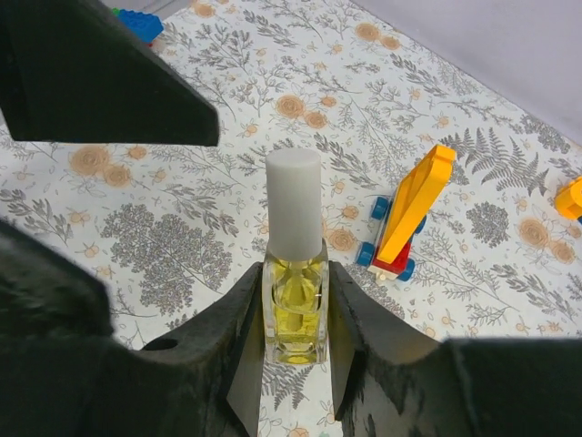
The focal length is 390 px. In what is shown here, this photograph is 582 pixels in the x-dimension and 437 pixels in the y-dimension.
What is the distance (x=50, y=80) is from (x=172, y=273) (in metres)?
0.32

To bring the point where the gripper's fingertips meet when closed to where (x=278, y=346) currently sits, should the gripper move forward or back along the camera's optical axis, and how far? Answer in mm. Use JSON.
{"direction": "back", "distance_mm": 27}

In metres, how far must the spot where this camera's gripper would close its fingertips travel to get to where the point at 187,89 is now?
0.07

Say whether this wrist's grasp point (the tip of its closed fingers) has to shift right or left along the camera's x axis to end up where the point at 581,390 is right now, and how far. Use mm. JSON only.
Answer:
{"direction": "right", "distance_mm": 21}

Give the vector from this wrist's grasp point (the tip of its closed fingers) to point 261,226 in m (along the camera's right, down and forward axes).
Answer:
(-0.036, -0.011, 0.315)

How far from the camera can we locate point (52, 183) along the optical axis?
466 millimetres

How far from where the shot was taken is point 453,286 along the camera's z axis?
453 mm

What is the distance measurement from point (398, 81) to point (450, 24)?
0.12 metres

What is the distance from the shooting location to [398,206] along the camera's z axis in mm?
415

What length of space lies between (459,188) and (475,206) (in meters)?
0.03

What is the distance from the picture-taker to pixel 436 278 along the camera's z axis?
45.5cm

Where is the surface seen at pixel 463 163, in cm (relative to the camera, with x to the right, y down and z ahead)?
(23.5, -7.5, 52.9)

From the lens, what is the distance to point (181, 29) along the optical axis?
59.0cm

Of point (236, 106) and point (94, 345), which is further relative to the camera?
point (236, 106)

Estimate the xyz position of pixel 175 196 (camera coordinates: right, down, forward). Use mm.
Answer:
(-138, -26, 472)

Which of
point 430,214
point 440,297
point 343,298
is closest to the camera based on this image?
point 343,298

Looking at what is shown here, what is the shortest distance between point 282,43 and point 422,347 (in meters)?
0.60

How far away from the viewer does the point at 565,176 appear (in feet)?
1.76

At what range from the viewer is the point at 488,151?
54.3 centimetres

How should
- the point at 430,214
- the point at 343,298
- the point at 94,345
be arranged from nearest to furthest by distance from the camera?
the point at 94,345 < the point at 343,298 < the point at 430,214

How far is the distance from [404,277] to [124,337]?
0.992ft

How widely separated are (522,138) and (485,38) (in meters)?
0.15

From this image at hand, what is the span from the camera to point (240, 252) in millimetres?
448

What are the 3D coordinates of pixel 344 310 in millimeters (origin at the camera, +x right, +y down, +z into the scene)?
(13, 23, 96)

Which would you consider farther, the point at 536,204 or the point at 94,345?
the point at 536,204

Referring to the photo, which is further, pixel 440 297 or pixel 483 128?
pixel 483 128

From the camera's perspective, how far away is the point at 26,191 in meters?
0.46
